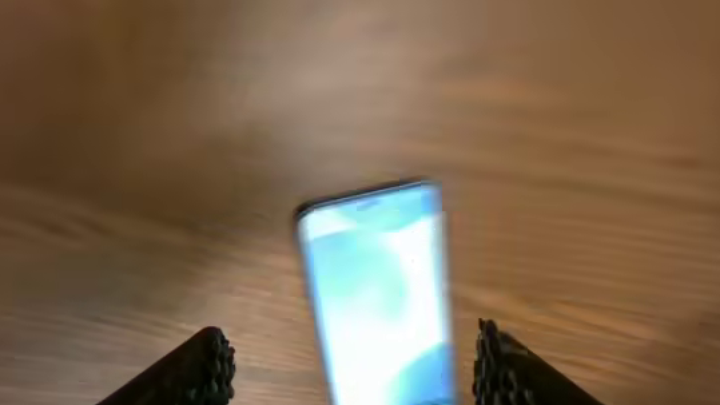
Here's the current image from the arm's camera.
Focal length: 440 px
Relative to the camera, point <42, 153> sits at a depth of 0.181 meters.
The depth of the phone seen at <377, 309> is 0.236 meters.
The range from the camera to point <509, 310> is 0.274 meters.
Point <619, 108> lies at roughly 0.256 meters from the camera.
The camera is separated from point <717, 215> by 0.304 meters.
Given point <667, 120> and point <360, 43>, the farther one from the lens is point <667, 120>.
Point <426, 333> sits 0.250 meters from the camera.
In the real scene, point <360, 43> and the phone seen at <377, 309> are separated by 0.137 meters, point to point.
